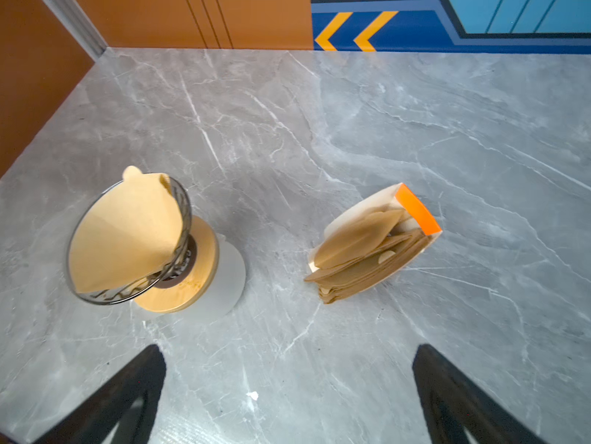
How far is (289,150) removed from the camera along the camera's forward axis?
0.42m

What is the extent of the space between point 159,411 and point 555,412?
0.41 m

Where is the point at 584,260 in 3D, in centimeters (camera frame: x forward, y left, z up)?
(29.5, -33.5, -4.1)

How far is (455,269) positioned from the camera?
31.1cm

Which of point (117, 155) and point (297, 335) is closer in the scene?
point (297, 335)

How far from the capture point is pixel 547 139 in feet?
1.19

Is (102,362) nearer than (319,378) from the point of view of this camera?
No

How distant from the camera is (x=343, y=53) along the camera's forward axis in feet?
1.65

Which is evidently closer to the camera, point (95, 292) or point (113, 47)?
point (95, 292)

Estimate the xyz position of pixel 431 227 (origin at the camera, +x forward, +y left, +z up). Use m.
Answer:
(0.222, -0.121, -0.004)

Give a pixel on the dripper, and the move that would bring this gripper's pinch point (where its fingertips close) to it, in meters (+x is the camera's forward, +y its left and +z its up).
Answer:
(187,215), offset (0.107, 0.086, 0.053)

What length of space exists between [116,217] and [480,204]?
431mm

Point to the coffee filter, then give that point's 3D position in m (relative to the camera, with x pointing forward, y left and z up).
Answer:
[126, 234], at (0.238, 0.163, -0.011)

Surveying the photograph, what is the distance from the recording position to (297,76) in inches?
19.52

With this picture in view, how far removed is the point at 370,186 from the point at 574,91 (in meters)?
0.35

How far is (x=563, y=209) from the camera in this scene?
0.32m

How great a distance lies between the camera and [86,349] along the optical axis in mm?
338

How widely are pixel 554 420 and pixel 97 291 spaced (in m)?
0.42

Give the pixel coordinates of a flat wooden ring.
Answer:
[195, 286]

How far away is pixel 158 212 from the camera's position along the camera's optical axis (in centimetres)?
23.9
